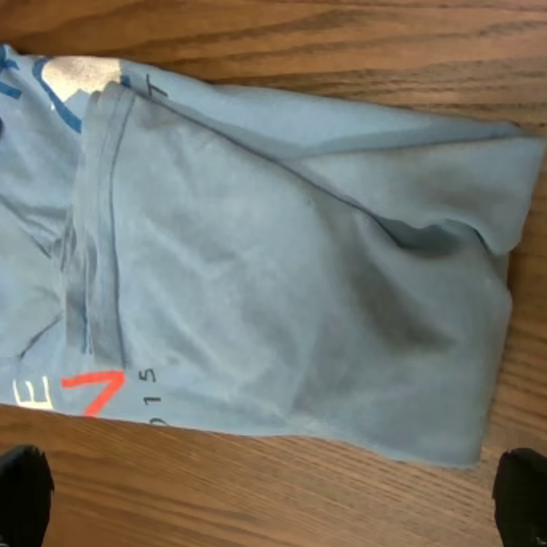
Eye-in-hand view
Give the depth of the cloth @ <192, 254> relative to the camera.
0.247 m
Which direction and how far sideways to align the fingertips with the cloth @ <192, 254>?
0.039 m to the left
